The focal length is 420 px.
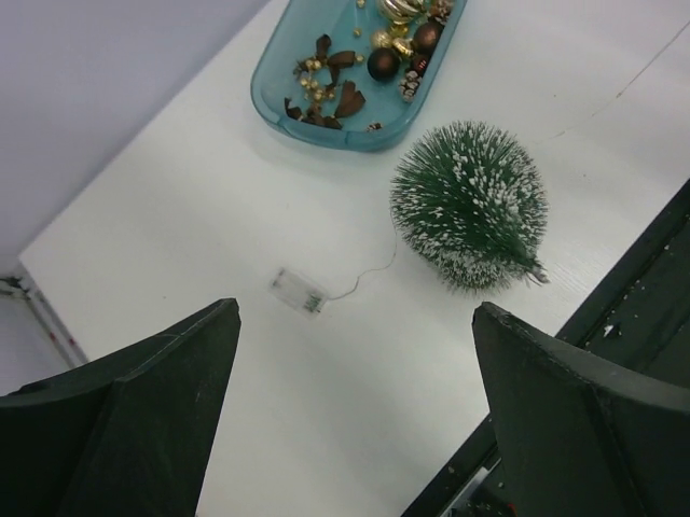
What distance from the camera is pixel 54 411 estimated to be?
6.1 cm

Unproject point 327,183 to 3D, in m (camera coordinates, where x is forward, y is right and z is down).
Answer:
(0.614, -0.034, -0.110)

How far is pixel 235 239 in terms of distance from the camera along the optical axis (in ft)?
2.038

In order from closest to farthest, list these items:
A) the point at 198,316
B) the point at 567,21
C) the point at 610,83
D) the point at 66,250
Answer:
the point at 198,316 < the point at 610,83 < the point at 567,21 < the point at 66,250

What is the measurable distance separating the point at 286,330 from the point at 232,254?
14.3 cm

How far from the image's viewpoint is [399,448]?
49.1 cm

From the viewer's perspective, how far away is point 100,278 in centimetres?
65.7

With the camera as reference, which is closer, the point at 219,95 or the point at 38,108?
the point at 38,108

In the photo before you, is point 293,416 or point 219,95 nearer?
point 293,416

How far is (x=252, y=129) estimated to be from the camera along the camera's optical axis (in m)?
0.673

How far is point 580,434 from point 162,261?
65.2 cm

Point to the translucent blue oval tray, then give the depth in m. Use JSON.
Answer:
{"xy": [270, 92], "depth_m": 0.614}

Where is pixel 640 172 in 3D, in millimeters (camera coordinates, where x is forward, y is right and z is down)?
(518, 361, -108)

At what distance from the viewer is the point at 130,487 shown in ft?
0.266

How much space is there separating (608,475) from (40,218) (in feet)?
2.811

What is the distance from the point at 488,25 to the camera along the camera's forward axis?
24.74 inches

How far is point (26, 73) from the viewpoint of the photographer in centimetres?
56.4

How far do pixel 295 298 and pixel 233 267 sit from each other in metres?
0.110
